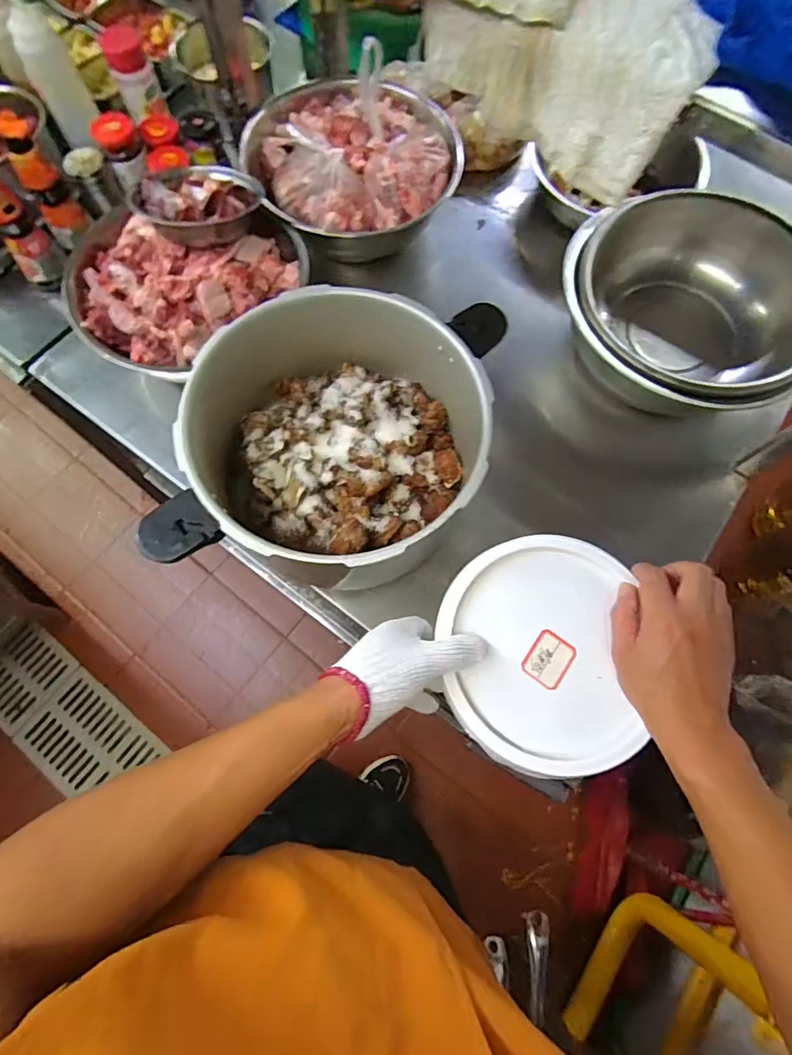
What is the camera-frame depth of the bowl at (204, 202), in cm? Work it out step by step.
Edges: (128, 203), (262, 203)
Physical size across the view ≈ 19.3 cm
Apparent size = 262 - 128 = 134 px
Focal length ≈ 500 px
Depth = focal length · physical size / apparent size = 500 · 19.3 / 134 = 72.0 cm
